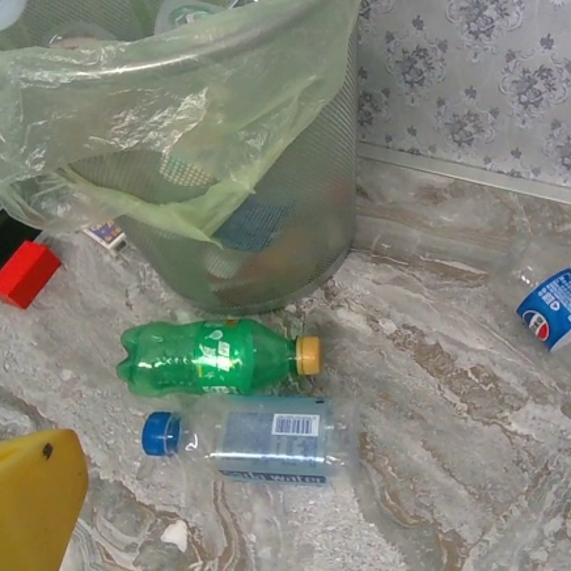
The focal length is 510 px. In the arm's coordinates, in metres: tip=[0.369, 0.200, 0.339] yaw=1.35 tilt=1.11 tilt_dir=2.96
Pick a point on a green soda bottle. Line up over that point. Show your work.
Green soda bottle: pixel (211, 355)
Going straight down, the gripper lands: below the picture
Gap right in the picture ≈ -0.115 m
Gap up in the picture ≈ 0.153 m
Picture right, in the arm's axes = (cos(yaw), sin(yaw)) = (cos(1.35), sin(1.35)) = (0.219, 0.976)
Picture up, in the arm's axes = (-sin(yaw), cos(yaw)) = (-0.976, 0.219)
Move = gap right · picture right + gap up · picture up = -0.115 · (0.219, 0.976) + 0.153 · (-0.976, 0.219) = (-0.175, -0.079) m
New position = tip + move = (0.369, 0.200) + (-0.175, -0.079) = (0.194, 0.121) m
Distance to move = √((-0.175)² + (-0.079)²) = 0.192 m
Lined up before moving (within 0.02 m)? 0.192 ≥ 0.02, so no
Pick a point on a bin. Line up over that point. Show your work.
Bin: pixel (237, 60)
Going straight down, the gripper lands: below the picture
Gap right in the picture ≈ -0.045 m
Gap up in the picture ≈ 0.193 m
Picture right, in the arm's axes = (cos(yaw), sin(yaw)) = (cos(1.35), sin(1.35)) = (0.219, 0.976)
Picture up, in the arm's axes = (-sin(yaw), cos(yaw)) = (-0.976, 0.219)
Move = gap right · picture right + gap up · picture up = -0.045 · (0.219, 0.976) + 0.193 · (-0.976, 0.219) = (-0.198, -0.002) m
New position = tip + move = (0.369, 0.200) + (-0.198, -0.002) = (0.171, 0.198) m
Distance to move = √((-0.198)² + (-0.002)²) = 0.198 m
Lined up before moving (within 0.02 m)? 0.198 ≥ 0.02, so no
